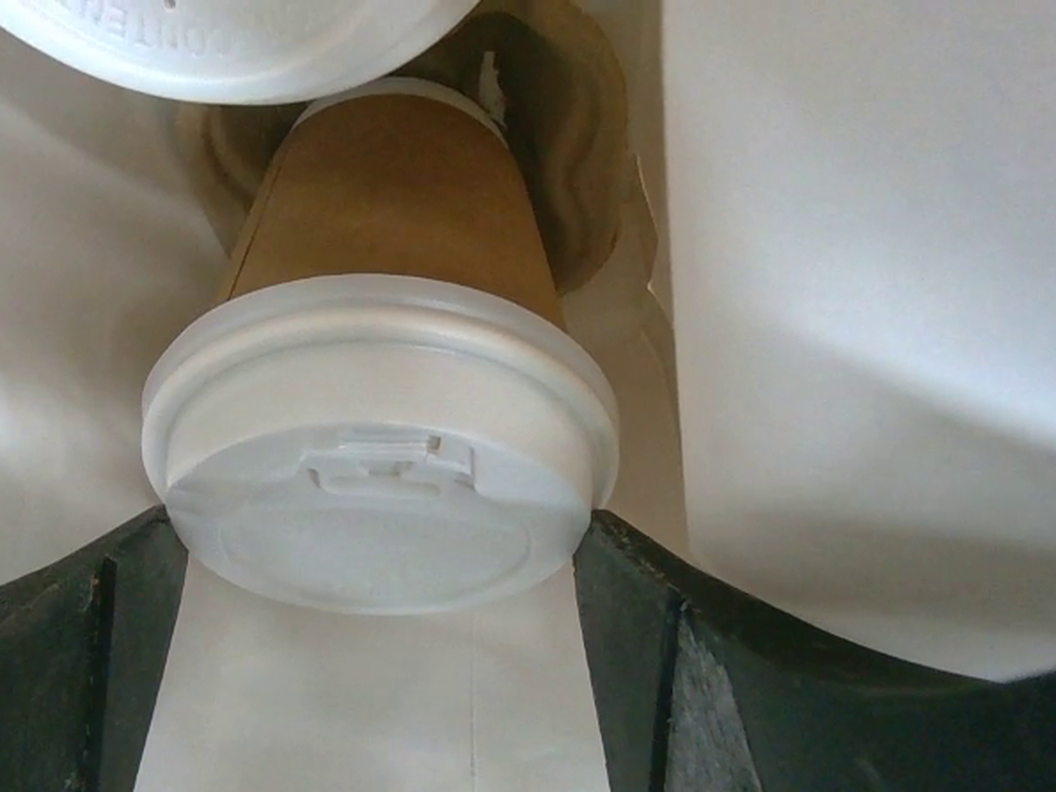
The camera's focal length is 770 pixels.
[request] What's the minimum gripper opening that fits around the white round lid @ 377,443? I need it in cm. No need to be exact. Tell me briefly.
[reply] Best guess: 8 cm.
